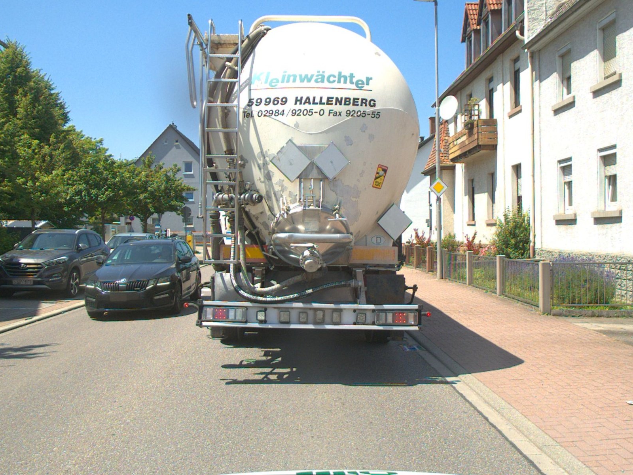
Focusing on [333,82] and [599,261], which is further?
[599,261]

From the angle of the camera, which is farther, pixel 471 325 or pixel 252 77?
pixel 471 325

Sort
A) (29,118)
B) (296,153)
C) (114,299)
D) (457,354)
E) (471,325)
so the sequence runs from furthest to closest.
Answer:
(29,118) → (114,299) → (471,325) → (457,354) → (296,153)

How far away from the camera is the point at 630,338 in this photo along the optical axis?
29.7 feet

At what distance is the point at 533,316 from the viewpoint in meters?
11.1

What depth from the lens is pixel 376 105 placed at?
22.0 feet

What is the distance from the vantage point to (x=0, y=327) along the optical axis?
36.1ft

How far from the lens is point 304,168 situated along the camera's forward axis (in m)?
6.52

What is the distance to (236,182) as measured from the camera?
21.1ft

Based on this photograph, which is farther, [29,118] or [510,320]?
[29,118]

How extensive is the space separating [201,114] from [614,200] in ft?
40.3

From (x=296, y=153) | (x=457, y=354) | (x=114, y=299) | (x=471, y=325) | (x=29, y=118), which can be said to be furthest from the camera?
(x=29, y=118)

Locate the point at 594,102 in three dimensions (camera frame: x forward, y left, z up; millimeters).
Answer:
(15835, -6892, 3184)

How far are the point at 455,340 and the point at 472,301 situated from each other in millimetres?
4263

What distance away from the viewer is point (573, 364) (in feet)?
23.8

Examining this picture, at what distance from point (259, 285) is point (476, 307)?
21.4 feet

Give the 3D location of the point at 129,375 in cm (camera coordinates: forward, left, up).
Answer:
(690, 203, -142)

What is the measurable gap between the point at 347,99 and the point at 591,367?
3879 mm

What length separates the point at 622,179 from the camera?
14.5 metres

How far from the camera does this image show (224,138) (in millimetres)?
6828

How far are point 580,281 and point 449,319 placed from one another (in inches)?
129

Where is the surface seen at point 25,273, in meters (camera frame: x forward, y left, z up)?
(15.15, 6.93, -0.82)

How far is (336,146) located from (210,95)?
1.44 meters
